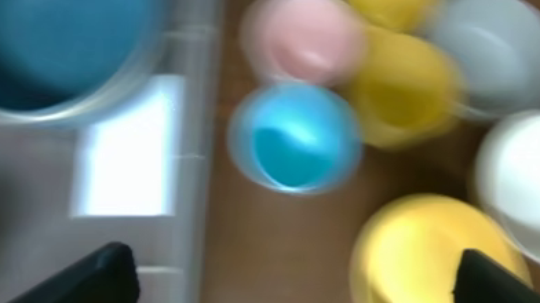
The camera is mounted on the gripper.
The yellow cup at (418,236) lands on which side, left or right, if the image is flipped top-to-bottom?

right

Which side of the yellow cup at (418,236), left or right as the camera sees it, would you poke so that it slides closer to the light blue cup at (295,139)?

right

A scan reads the image's pixels row by row starting from the bottom. Which does it reach first, the yellow cup at (418,236) or the light blue cup at (295,139)?

the yellow cup

To drag a selection box from the center of the light blue cup at (295,139) to the center of the yellow cup at (418,236) in top-origin pixel coordinates, would the y displacement be negative or positive?

positive

